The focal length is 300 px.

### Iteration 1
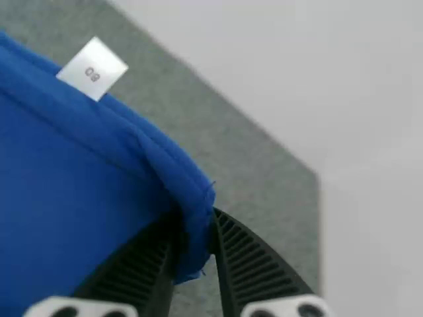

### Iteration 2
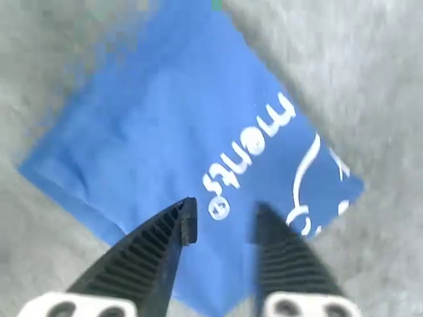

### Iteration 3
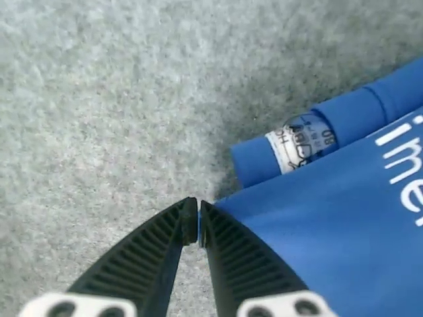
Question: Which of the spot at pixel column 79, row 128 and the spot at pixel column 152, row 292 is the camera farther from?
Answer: the spot at pixel column 79, row 128

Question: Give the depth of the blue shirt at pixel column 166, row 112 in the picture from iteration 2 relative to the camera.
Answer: 18.5 cm

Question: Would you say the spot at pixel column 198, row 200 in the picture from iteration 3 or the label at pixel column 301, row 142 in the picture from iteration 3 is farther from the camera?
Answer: the spot at pixel column 198, row 200 in the picture from iteration 3

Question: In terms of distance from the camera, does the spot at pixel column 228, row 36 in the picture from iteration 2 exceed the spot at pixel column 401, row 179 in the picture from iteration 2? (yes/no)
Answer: no

